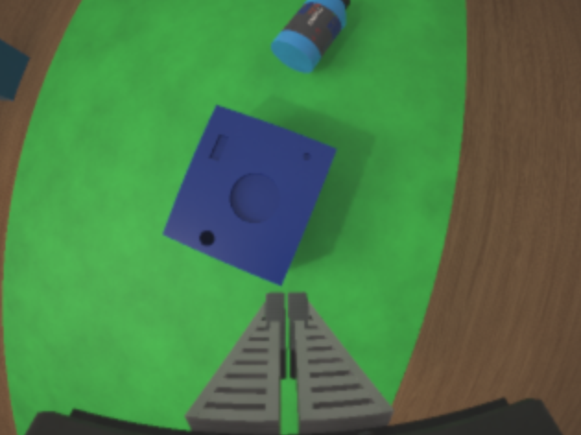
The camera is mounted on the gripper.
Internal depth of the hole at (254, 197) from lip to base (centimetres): 0.6
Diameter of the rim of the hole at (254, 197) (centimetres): 3.9
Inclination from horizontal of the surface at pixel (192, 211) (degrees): 0
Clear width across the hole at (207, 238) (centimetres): 1.3
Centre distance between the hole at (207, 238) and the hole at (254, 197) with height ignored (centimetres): 4.9
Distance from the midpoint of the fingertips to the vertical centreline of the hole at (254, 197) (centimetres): 6.0
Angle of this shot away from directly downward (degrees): 1
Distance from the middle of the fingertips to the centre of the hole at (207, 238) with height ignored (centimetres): 6.9
